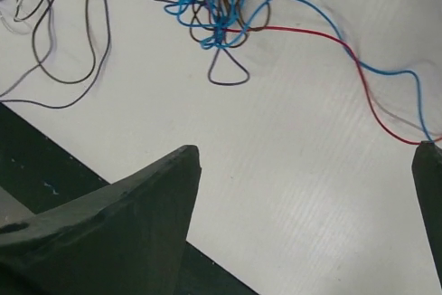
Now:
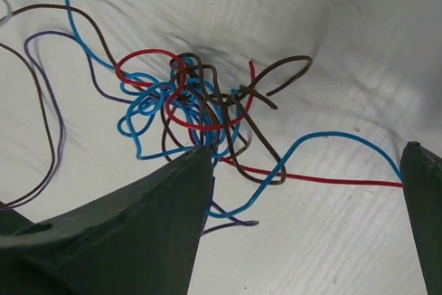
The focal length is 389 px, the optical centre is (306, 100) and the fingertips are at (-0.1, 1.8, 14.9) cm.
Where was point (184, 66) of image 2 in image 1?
out of view
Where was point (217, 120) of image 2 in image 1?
[228, 8]
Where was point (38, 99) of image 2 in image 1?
[96, 20]
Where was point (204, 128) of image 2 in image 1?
[220, 13]
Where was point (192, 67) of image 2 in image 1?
out of view
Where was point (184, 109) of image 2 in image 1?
[207, 1]
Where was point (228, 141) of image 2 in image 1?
[234, 20]
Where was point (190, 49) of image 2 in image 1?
out of view
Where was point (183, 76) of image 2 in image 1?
out of view
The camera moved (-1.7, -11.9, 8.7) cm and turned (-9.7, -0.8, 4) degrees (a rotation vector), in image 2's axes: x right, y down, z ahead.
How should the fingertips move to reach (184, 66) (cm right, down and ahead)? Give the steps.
Same point in image 1: out of view, so can't triangulate
Depth: about 18.4 cm
Right of the camera = (x - centre x) * depth / focal length = (184 - 306) * 18.4 / 389 = -5.8 cm
Down from the camera = (y - centre y) * depth / focal length = (66 - 100) * 18.4 / 389 = -1.6 cm
Offset = (right, down, depth) - fingertips = (-5.8, -1.6, 18.4) - (-0.1, 1.8, 14.9) = (-5.7, -3.4, 3.5) cm
Between the fingers? no
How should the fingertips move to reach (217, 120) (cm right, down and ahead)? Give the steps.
Same point in image 1: (228, 8)
Lens distortion: small
Corrected for the turn = (228, 8) rotated by (9.7, 0.8, -4) degrees = (221, -59)
Shift in y = -59 - 120 = -179 px
Pixels from centre = -59 - 100 = -159 px
Depth = (focal length * move down - pixels from centre * move ahead) / shift = (389 * (-11.9) - (-159) * 8.7) / (-179) = (-4629.1 - (-1383.3)) / (-179) = -3245.8 / (-179) = 18.1 cm
Right of the camera = (x - centre x) * depth / focal length = (217 - 306) * 18.1 / 389 = -4.1 cm
Down from the camera = (y - centre y) * depth / focal length = (120 - 100) * 18.1 / 389 = 0.9 cm
Offset = (right, down, depth) - fingertips = (-4.1, 0.9, 18.1) - (-0.1, 1.8, 14.9) = (-4.0, -0.9, 3.2) cm
Between the fingers? no
